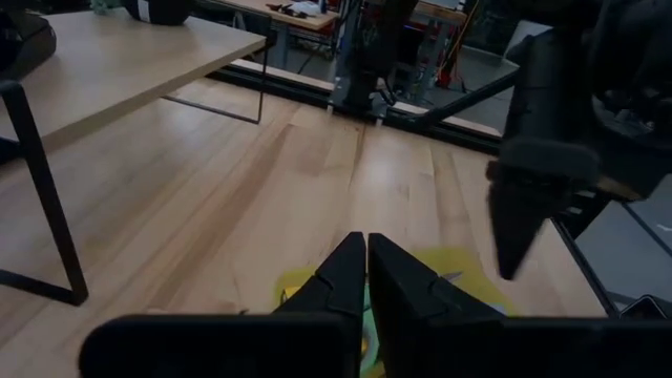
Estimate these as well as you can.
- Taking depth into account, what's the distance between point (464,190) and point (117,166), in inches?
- 20.9 inches.
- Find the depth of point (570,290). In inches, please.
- 17.3 inches.
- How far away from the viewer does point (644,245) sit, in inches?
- 86.5 inches.
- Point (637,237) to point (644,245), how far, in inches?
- 3.0 inches.
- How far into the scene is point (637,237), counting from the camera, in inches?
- 89.0 inches.
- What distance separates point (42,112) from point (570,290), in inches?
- 22.6 inches.
